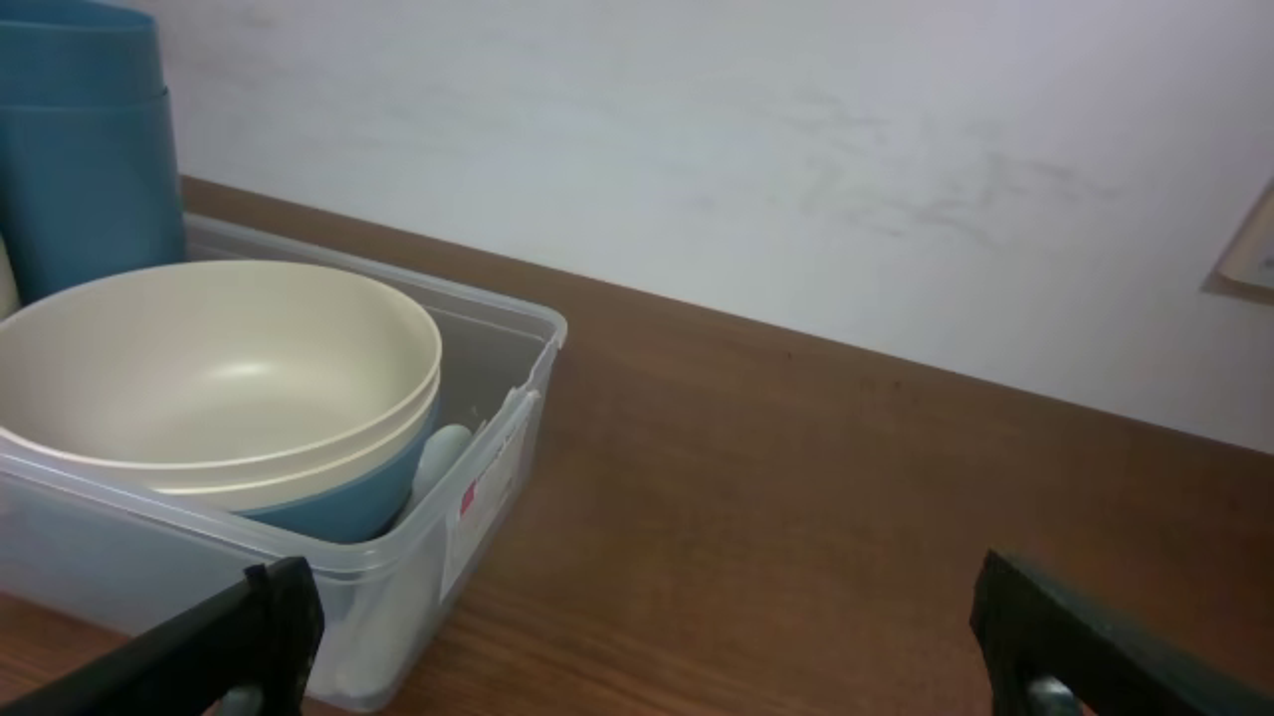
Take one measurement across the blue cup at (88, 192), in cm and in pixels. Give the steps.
Actual span ≈ 7.8 cm
Opposite edges: (81, 107), (95, 277)
Span in the image = √((95 − 81)² + (277 − 107)²) = 171 px
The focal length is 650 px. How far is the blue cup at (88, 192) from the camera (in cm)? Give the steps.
Distance from the camera = focal length × actual span / span in the image = 650 × 7.8 / 171 = 29.6 cm
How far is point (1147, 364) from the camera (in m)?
0.578
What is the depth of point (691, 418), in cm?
45.3
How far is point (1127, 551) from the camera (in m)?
0.416
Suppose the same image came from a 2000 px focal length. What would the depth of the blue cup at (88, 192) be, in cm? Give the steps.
Distance from the camera = focal length × actual span / span in the image = 2000 × 7.8 / 171 = 91.2 cm
